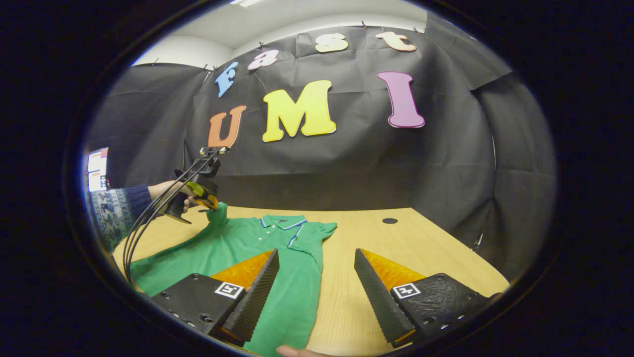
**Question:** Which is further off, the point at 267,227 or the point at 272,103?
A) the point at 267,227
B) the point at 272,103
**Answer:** B

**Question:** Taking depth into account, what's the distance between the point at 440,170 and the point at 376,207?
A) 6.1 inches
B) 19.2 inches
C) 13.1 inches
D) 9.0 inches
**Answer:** C

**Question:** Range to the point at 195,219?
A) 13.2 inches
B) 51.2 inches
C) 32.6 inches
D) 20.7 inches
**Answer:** D

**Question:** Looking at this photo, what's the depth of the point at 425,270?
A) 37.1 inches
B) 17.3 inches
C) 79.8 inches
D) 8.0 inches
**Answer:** D

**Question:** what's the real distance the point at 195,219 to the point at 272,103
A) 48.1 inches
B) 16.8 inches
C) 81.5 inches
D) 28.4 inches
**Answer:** D

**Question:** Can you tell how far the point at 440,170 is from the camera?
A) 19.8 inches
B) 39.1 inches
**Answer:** A

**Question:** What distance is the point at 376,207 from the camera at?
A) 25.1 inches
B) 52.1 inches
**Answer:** A

